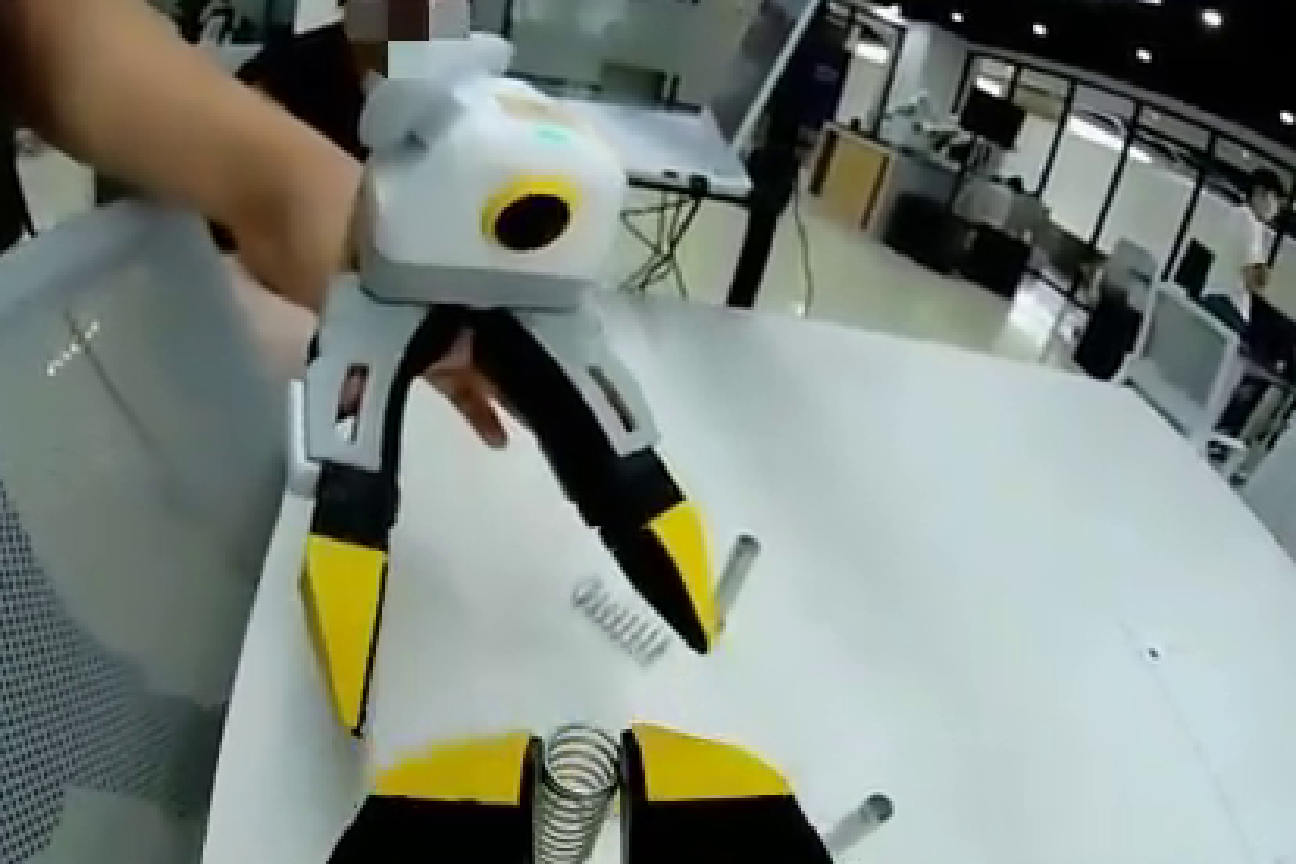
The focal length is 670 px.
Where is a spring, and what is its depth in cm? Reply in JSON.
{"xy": [633, 630], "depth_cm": 30.0}
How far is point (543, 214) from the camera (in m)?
0.176
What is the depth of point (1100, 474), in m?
0.547
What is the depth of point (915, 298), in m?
3.689
